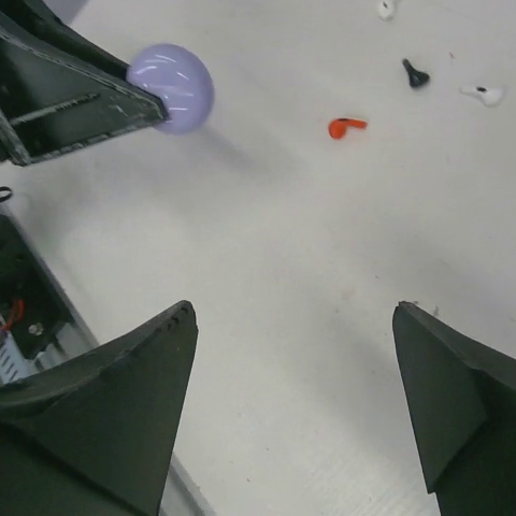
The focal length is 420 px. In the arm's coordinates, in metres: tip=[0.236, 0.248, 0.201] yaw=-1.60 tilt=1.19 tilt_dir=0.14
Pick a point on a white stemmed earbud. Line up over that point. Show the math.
White stemmed earbud: at (489, 97)
Spot straight below the gripper: (390, 346)
Error right in the picture ≈ 0.089 m
Error up in the picture ≈ 0.188 m
Picture right, in the arm's axes = (cos(yaw), sin(yaw)) = (cos(-1.60), sin(-1.60)) = (-0.029, -1.000)
Picture up, in the arm's axes = (-sin(yaw), cos(yaw)) = (1.000, -0.029)
Move = error right × picture right + error up × picture up = 0.089 × (-0.029, -1.000) + 0.188 × (1.000, -0.029) = (0.185, -0.094) m
Target = tip + move = (0.236, 0.248) + (0.185, -0.094) = (0.421, 0.154) m
Distance to move = √(0.185² + (-0.094)²) = 0.208 m
Lined up to begin with (within 0.02 m)? 0.208 ≥ 0.02, so no
